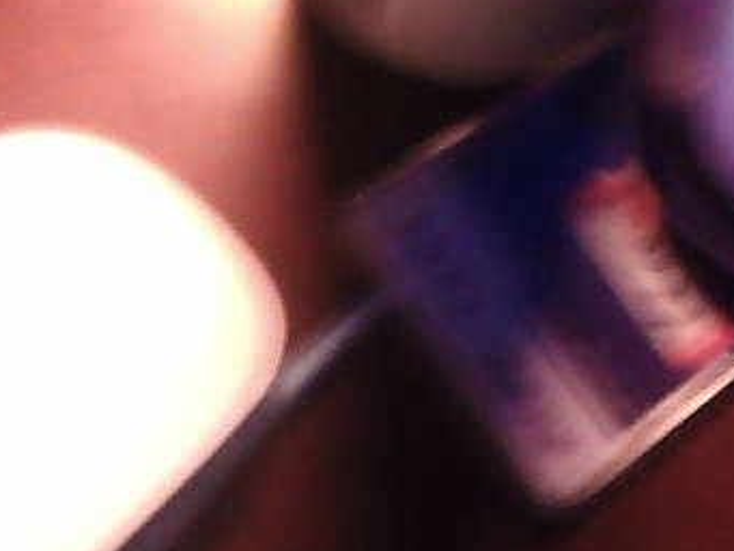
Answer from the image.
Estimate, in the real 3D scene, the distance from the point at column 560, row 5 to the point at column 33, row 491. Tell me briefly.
Around 9.9 centimeters, point to point.
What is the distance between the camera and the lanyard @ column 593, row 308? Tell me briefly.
Maybe 15.2 centimeters.
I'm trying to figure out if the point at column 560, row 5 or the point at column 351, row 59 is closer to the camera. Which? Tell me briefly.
The point at column 560, row 5, it seems.
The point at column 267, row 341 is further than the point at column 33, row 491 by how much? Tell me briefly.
Close to 2.0 centimeters.
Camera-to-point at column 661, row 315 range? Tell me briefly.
15.3 centimeters from the camera.
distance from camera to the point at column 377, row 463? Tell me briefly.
14.7 centimeters from the camera.
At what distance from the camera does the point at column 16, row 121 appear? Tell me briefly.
Approximately 15.9 centimeters.
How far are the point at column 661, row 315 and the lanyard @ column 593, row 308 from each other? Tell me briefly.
1.2 centimeters
